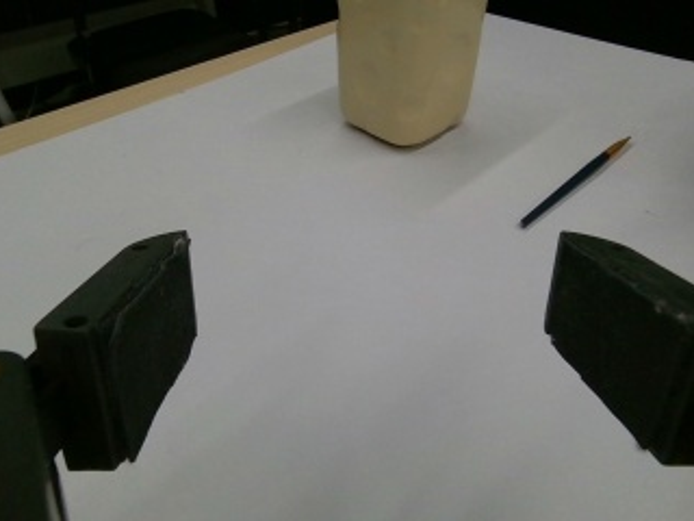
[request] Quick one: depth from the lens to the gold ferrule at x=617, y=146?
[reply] In this image, the depth of the gold ferrule at x=617, y=146 is roughly 34.7 centimeters.
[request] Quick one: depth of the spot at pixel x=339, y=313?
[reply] In this image, the depth of the spot at pixel x=339, y=313 is roughly 24.3 centimeters.
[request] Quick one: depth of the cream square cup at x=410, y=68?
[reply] In this image, the depth of the cream square cup at x=410, y=68 is roughly 31.2 centimeters.
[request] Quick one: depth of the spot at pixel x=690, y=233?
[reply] In this image, the depth of the spot at pixel x=690, y=233 is roughly 28.5 centimeters.
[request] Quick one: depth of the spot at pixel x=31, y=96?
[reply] In this image, the depth of the spot at pixel x=31, y=96 is roughly 152.5 centimeters.
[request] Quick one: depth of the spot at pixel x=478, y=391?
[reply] In this image, the depth of the spot at pixel x=478, y=391 is roughly 20.9 centimeters.
